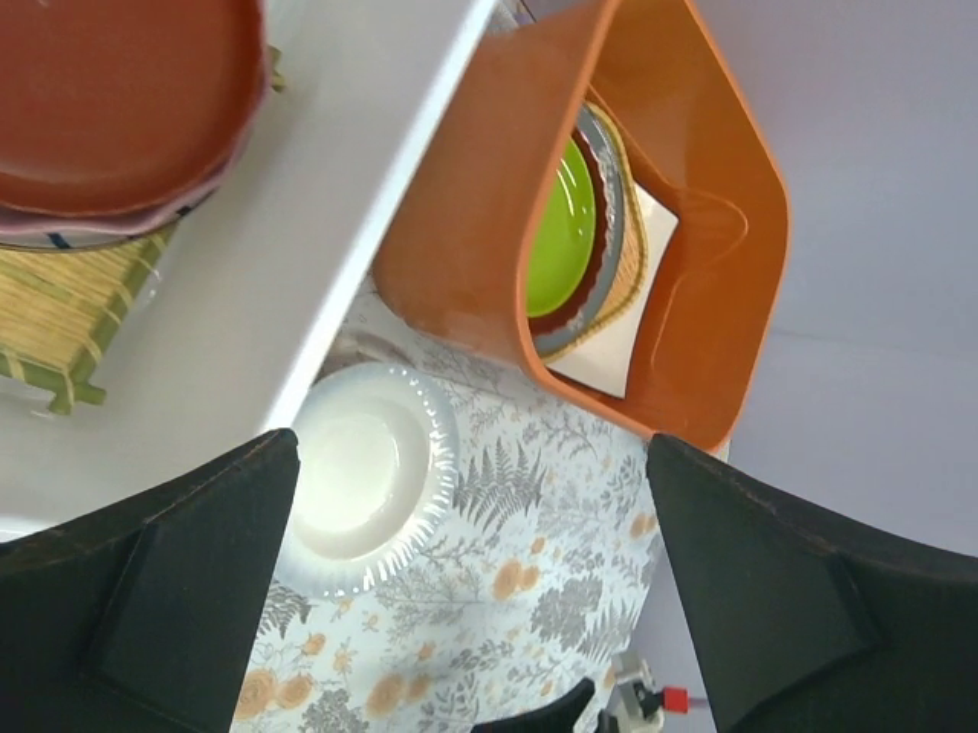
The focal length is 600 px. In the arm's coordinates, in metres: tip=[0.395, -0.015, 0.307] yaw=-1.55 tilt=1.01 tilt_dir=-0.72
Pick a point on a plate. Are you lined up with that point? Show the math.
Plate: at (375, 428)
Where the gripper would land if lowered vertically: (164, 347)
Error right in the picture ≈ 0.171 m
Error up in the picture ≈ -0.092 m
Picture right, in the arm's axes = (cos(yaw), sin(yaw)) = (cos(-1.55), sin(-1.55)) = (0.021, -1.000)
Picture up, in the arm's axes = (-sin(yaw), cos(yaw)) = (1.000, 0.021)
Move = error right * picture right + error up * picture up = 0.171 * (0.021, -1.000) + (-0.092) * (1.000, 0.021) = (-0.088, -0.173) m
New position = tip + move = (0.395, -0.015) + (-0.088, -0.173) = (0.307, -0.188) m
Length of the move = sqrt((-0.088)^2 + (-0.173)^2) = 0.194 m
Lined up (within 0.02 m)? 0.194 >= 0.02, so no
